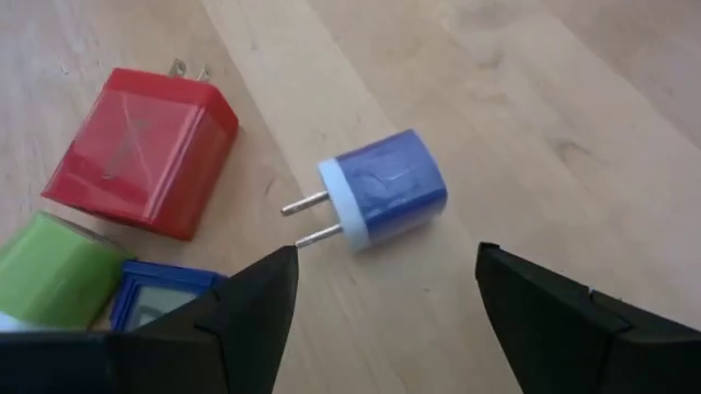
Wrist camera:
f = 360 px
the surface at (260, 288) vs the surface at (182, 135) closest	The surface at (260, 288).
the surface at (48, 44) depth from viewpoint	18.2 centimeters.
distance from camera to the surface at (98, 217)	13.2 centimeters.
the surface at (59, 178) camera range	12.1 centimeters.
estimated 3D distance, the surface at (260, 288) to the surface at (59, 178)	9.7 centimeters.
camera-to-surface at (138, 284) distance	11.8 centimeters.
